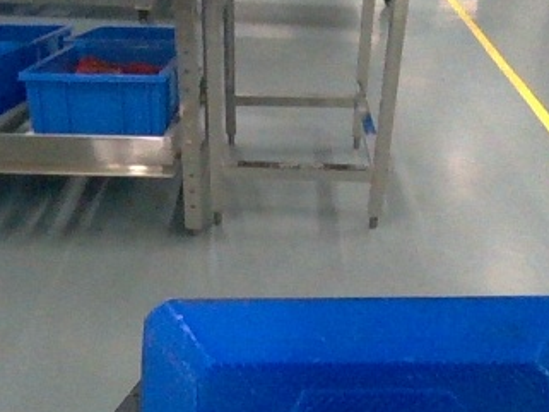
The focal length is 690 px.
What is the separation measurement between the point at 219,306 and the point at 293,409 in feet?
0.04

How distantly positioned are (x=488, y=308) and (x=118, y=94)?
1720mm

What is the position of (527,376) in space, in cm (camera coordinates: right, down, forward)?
(2.4, 1.6, 6.5)

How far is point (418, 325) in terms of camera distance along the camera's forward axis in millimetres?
67

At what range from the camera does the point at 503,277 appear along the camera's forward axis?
1.88 m

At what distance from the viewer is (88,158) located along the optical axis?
69.16 inches

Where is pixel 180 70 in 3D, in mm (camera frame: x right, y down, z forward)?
(-238, -342, 1775)

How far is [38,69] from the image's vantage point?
180.3cm

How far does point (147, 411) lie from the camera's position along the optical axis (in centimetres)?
7.1

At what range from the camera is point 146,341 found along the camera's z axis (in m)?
0.07

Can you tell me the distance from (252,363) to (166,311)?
0.035 feet

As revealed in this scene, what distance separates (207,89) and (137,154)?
0.919ft

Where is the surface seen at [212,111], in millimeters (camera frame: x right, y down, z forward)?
(-168, -257, 1910)

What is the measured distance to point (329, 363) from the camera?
0.06m

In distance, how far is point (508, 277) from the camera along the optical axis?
188.4cm

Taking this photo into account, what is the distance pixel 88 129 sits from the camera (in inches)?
69.14

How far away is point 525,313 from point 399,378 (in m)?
0.02
